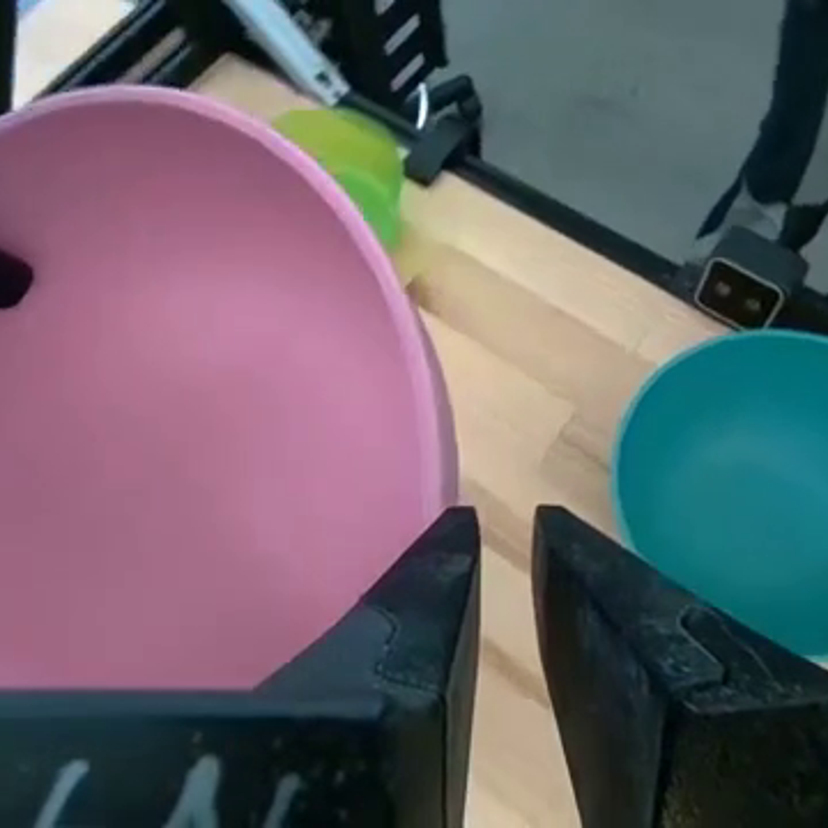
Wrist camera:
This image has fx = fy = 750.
From the end effector fingertips to the paler pink bowl at <123, 472> it is 4.9 inches.
Ignoring sideways offset, the teal bowl at <792, 481> is ahead of the fingertips along the gripper's pointing direction by 9.7 inches.
Compared with the fingertips, the teal bowl at <792, 481> sits off to the side by 6.5 inches right.
